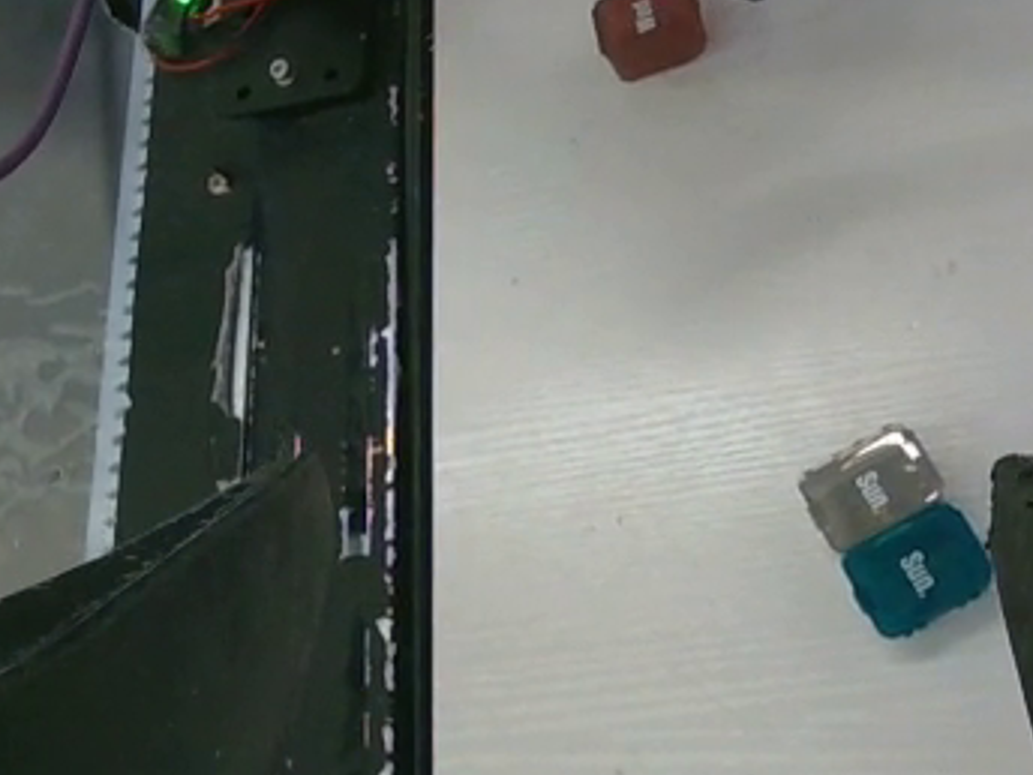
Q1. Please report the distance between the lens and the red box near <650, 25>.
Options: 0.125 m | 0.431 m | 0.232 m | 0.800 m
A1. 0.431 m

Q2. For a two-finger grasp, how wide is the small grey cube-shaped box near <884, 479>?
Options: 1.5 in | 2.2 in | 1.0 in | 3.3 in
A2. 1.0 in

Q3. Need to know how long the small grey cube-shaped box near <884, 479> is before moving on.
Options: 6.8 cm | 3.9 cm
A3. 3.9 cm

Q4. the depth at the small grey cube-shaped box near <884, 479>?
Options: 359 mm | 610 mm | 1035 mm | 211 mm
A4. 359 mm

